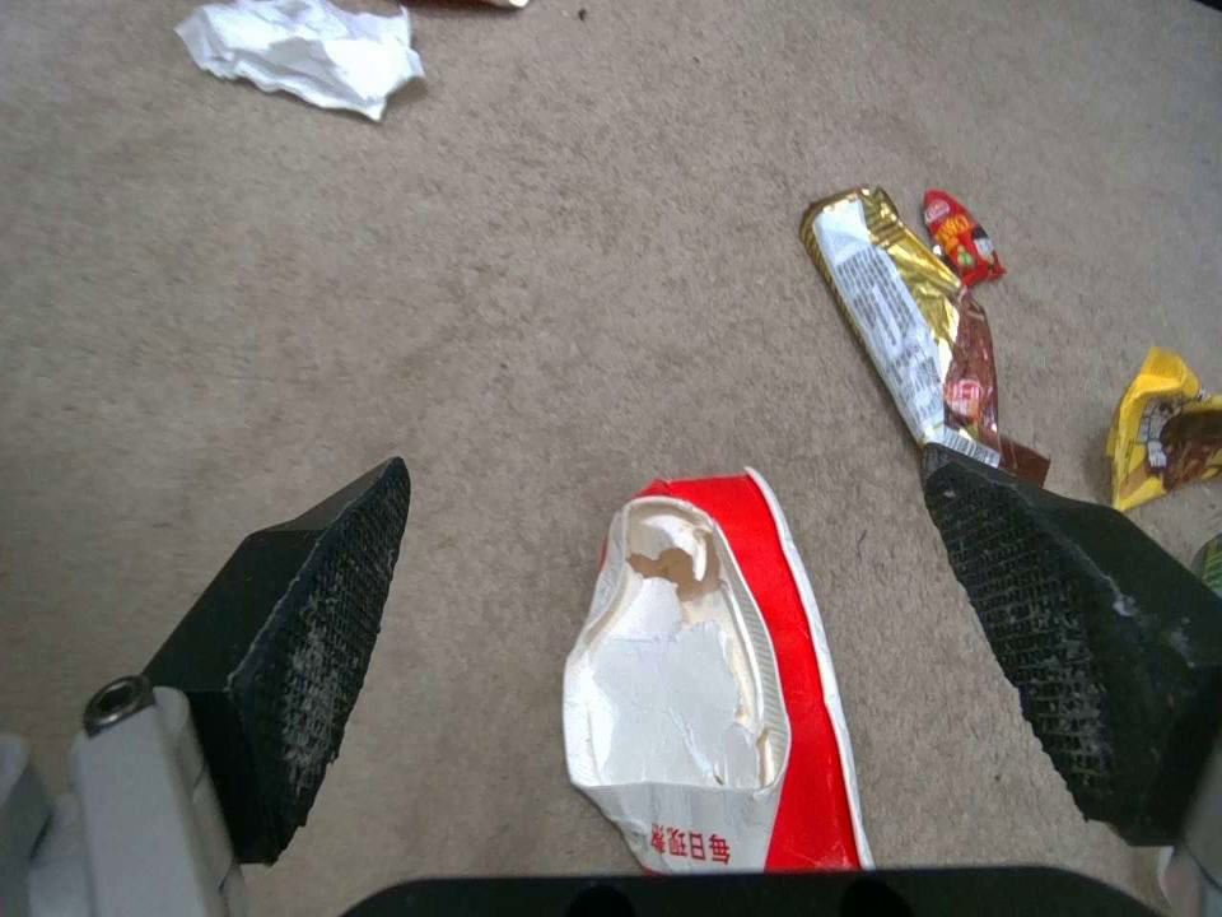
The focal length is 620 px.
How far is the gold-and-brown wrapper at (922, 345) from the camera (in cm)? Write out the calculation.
Real span ~ 6.4 cm
Opposite edges: (879, 371), (981, 311)
Apparent span = sqrt((981 - 879)**2 + (371 - 311)**2) = 118 px
Depth = focal length * real span / apparent span = 620 * 6.4 / 118 = 33.6 cm
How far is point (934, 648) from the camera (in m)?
0.293
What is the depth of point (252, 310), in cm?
30.7
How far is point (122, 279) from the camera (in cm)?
30.0
